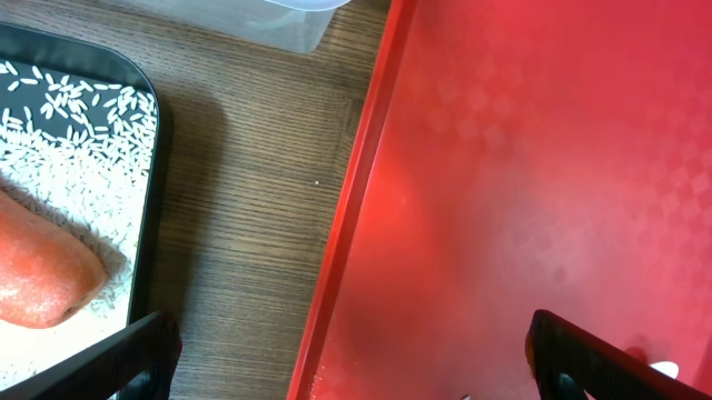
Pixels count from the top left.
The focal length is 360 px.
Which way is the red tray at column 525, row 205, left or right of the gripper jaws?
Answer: right
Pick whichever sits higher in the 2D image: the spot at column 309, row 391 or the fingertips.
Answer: the fingertips
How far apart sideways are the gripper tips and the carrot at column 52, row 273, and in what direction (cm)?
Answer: left: 12.4 centimeters
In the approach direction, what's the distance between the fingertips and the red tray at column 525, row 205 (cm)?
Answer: 12.3 centimeters
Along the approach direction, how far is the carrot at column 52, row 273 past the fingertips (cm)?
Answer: 4.8 centimeters
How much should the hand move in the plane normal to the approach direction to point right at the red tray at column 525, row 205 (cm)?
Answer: right: 10.3 centimeters / down: 2.5 centimeters
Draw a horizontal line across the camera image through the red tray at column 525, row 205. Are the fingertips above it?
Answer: no
